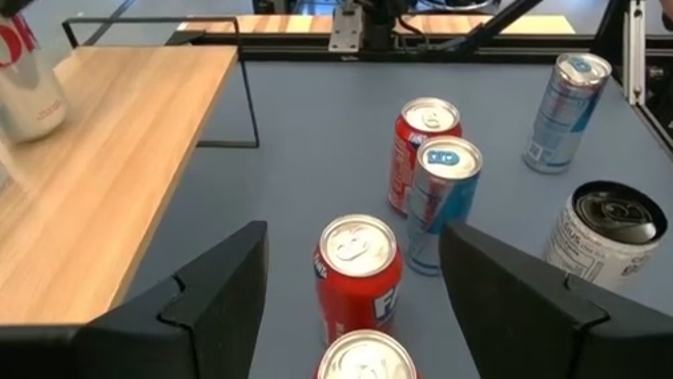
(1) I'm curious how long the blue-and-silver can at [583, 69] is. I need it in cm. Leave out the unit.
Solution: 14.5
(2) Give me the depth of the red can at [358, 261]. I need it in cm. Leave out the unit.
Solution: 30.3
